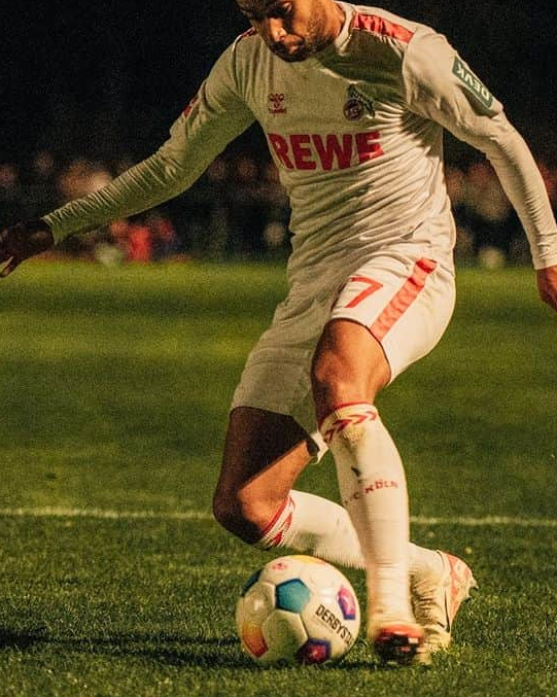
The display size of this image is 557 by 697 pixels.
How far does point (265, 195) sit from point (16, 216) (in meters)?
6.50

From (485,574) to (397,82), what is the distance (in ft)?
9.18

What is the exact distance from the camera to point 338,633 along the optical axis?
1016 centimetres

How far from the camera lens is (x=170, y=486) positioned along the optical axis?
17723 mm

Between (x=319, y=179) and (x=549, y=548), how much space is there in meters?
3.42

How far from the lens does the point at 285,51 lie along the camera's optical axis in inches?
412

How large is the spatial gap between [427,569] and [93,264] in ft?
195

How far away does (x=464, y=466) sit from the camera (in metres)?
19.3

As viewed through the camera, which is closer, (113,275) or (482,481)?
(482,481)

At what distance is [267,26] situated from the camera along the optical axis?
1039 cm

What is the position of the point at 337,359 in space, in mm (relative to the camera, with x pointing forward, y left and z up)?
(10347, -155, -30)

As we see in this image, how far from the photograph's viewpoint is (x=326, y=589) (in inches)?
404

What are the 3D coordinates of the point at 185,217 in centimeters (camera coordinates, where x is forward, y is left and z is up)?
(7563, 179, 253)

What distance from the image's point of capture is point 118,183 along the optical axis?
470 inches

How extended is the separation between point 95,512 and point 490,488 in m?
2.48

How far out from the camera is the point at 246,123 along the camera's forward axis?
11756 millimetres

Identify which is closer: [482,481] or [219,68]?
[219,68]

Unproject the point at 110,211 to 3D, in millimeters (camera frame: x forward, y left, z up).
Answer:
(11865, 508, 415)

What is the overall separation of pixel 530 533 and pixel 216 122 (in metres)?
3.85

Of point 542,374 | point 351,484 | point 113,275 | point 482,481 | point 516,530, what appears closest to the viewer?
point 351,484

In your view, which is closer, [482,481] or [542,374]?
[482,481]

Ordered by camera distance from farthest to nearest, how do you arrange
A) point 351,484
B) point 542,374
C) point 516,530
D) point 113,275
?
1. point 113,275
2. point 542,374
3. point 516,530
4. point 351,484

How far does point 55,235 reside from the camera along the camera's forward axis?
11901mm
